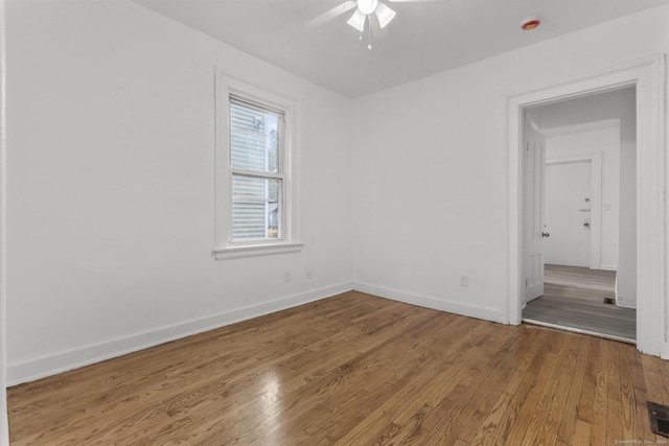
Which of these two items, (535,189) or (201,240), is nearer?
(201,240)

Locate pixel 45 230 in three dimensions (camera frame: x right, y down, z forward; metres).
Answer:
(-1.92, 0.05, 2.12)

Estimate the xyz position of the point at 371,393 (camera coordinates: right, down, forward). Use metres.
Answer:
(0.22, 1.03, 1.93)

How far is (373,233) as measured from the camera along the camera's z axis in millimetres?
4254

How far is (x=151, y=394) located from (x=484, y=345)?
244 cm

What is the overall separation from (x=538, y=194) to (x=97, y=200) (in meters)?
4.59

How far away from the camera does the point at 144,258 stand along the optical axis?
2568 millimetres

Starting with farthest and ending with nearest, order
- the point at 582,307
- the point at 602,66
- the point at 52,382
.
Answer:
the point at 582,307 > the point at 602,66 > the point at 52,382

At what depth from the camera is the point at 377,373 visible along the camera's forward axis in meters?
2.17

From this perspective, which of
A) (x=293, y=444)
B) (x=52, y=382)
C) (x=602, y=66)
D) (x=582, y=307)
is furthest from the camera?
(x=582, y=307)

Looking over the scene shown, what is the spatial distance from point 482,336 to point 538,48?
268 centimetres

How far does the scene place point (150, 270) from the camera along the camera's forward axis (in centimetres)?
260

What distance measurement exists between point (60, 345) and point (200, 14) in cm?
269

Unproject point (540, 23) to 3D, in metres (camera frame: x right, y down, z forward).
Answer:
(1.71, -1.66, 2.64)

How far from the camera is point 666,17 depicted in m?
2.40

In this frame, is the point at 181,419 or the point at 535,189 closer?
the point at 181,419

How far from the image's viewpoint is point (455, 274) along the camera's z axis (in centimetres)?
351

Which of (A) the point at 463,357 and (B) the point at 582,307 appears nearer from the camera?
(A) the point at 463,357

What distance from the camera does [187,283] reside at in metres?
2.83

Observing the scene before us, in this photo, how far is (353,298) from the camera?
13.4 ft

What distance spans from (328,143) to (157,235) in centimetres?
236

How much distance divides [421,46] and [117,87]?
263cm

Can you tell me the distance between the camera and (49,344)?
214 cm
